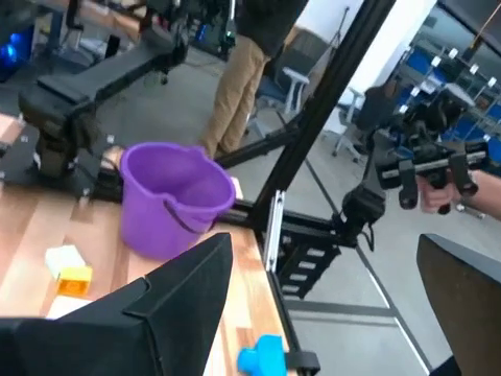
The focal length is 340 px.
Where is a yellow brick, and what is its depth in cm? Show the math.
Location: (74, 280)
Endpoints: (75, 267), (75, 296)
Size in the image = 296 - 267 = 29 px
True size: about 3.5 cm
Depth = focal length * true size / size in the image = 340 * 3.5 / 29 = 41.0 cm
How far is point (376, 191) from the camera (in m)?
0.76
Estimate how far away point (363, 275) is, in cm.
234.9
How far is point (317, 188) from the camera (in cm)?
312.0
